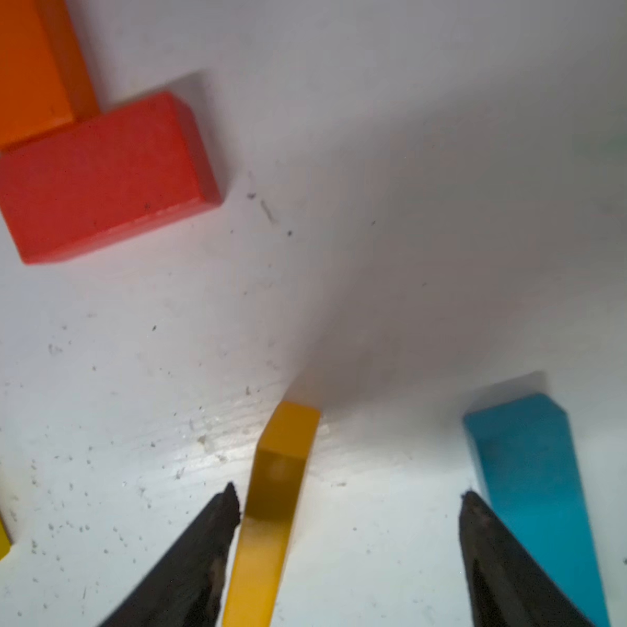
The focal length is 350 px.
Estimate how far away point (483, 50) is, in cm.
10.4
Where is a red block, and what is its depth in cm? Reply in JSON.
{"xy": [98, 179], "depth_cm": 10.0}
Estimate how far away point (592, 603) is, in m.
0.118
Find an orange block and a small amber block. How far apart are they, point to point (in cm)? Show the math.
Orange block: pixel (12, 66), depth ~ 9.7 cm
Small amber block: pixel (275, 489), depth ~ 9.8 cm
Offset across the image ~ 13.1 cm
Depth offset = 9.8 - 9.7 = 0.1 cm
Total distance = sqrt(offset across the image**2 + depth offset**2) = sqrt(13.1**2 + 0.1**2) = 13.1 cm
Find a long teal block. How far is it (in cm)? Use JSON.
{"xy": [533, 477], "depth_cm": 11.2}
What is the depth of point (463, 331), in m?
0.119
